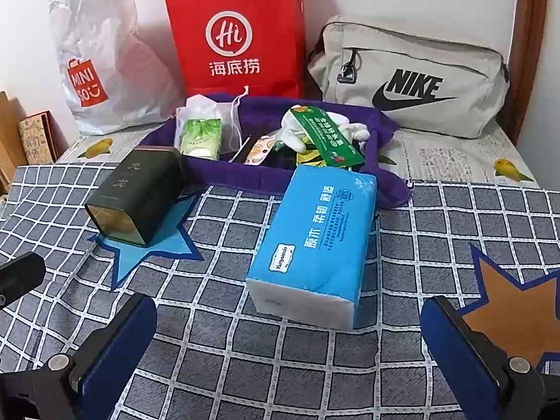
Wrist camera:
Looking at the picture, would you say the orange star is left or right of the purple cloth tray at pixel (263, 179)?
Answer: right
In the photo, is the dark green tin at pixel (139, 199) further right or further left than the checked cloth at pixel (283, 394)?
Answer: left
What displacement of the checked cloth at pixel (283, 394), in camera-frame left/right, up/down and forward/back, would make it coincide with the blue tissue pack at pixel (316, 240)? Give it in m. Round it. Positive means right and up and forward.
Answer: 0.03, 0.12, 0.04
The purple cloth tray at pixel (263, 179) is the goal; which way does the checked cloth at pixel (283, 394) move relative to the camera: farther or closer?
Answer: farther
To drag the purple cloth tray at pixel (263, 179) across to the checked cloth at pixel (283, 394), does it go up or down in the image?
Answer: down
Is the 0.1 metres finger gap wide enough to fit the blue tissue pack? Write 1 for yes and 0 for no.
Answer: 1
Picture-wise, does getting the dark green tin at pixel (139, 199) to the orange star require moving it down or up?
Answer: down
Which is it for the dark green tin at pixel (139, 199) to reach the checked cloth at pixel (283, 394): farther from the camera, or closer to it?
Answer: closer
